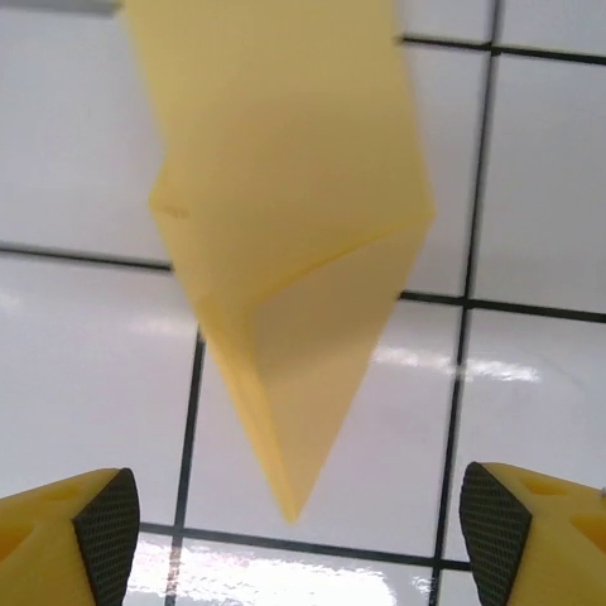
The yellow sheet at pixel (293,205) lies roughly 0.124 metres from the fingertips.
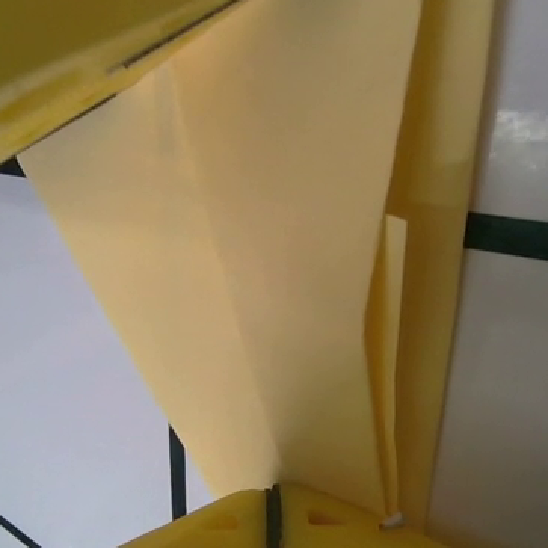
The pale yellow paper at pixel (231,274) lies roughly 0.040 metres from the fingertips.
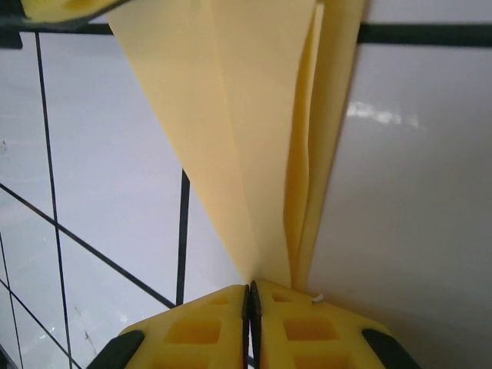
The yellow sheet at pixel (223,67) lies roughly 0.069 metres from the fingertips.
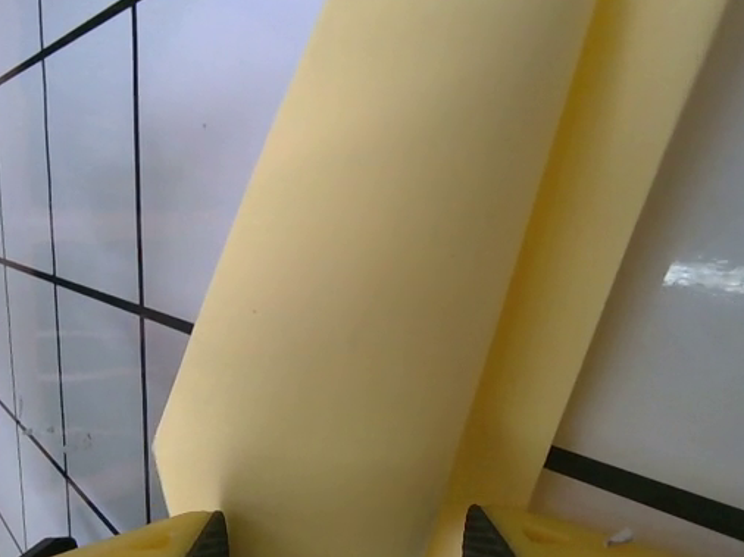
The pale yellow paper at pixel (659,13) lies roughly 0.085 metres from the fingertips.
